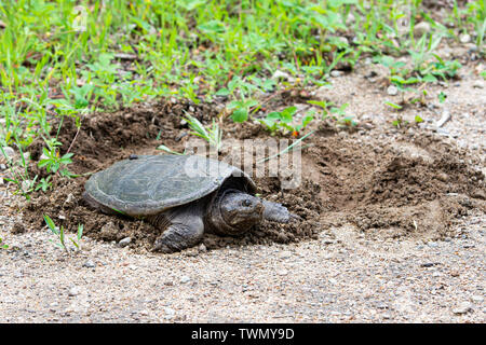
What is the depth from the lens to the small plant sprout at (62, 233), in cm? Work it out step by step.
Opposite edges: (47, 226), (83, 227)
Physical span across the view: about 19.0 cm
Span in the image = sqrt((83 - 47)^2 + (227 - 226)^2) = 36 px
Focal length: about 560 px
Distance = focal length * physical span / span in the image = 560 * 19.0 / 36 = 295.6 cm
